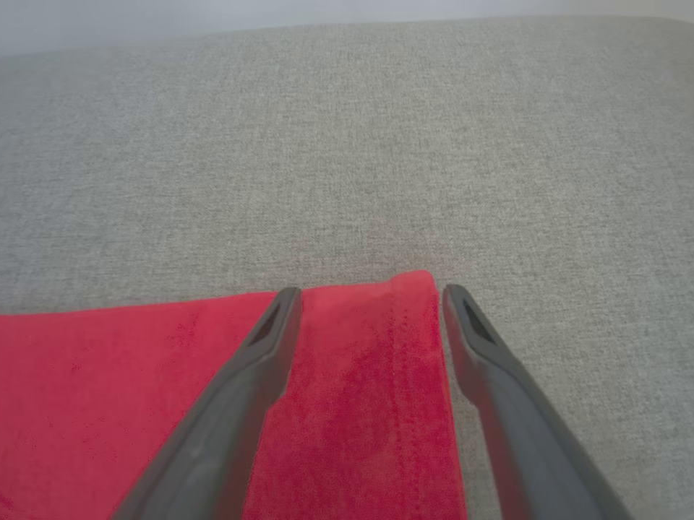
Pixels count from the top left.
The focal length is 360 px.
<question>In this picture, how far from the camera is the spot at pixel (513, 467)?</question>
<answer>Approx. 2.3 inches</answer>
<question>Give me the depth of the spot at pixel (280, 469).</question>
<answer>Approx. 4.5 inches</answer>
<question>Estimate the real-world distance between the spot at pixel (308, 249) and the spot at pixel (468, 497).</question>
<answer>Approx. 4.3 inches</answer>
<question>Work out how far the spot at pixel (104, 123) is from the spot at pixel (513, 467).</question>
<answer>Approx. 9.4 inches</answer>
